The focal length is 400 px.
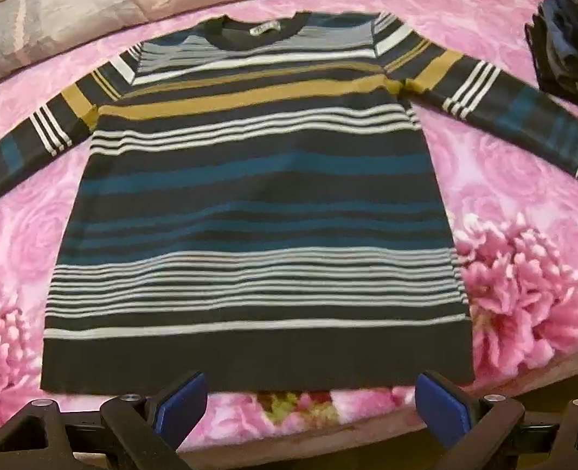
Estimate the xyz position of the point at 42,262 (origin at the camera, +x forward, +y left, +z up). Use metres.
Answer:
(0.444, 0.309, -0.026)

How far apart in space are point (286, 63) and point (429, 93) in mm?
215

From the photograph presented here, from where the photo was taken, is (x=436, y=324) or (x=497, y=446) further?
(x=436, y=324)

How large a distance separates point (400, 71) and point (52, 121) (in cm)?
54.8

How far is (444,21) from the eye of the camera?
2.133ft

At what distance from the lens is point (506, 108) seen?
52.3 cm

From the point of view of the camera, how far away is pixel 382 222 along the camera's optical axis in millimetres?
437

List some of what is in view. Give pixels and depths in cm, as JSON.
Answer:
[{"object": "striped sweater", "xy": [259, 207], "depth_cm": 45.6}]

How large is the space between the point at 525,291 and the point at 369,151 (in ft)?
0.81

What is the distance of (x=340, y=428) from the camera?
0.36 m

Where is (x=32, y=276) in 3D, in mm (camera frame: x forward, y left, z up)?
(434, 319, -42)

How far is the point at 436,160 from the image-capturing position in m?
0.48

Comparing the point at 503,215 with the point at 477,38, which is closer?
the point at 503,215

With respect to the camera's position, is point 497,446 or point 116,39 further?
point 116,39

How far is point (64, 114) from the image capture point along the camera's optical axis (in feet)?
1.88

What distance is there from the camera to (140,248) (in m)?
0.44

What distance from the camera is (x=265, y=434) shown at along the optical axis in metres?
0.35

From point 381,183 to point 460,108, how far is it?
18.1 cm
